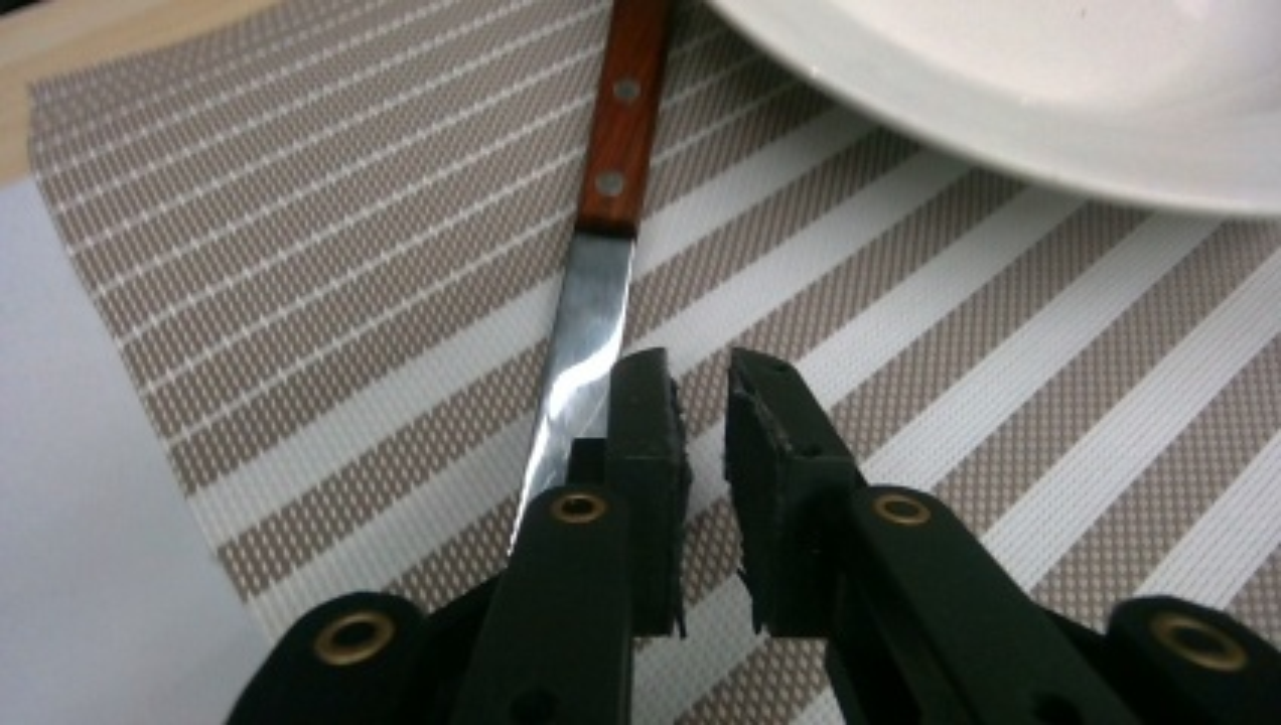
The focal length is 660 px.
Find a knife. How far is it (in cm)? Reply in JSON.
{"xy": [584, 348], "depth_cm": 12.8}
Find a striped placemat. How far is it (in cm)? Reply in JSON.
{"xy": [309, 170], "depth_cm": 14.6}
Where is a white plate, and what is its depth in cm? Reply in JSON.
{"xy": [1110, 98], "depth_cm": 15.6}
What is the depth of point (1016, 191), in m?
0.151
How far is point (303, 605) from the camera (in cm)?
10.8
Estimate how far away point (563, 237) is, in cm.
14.1
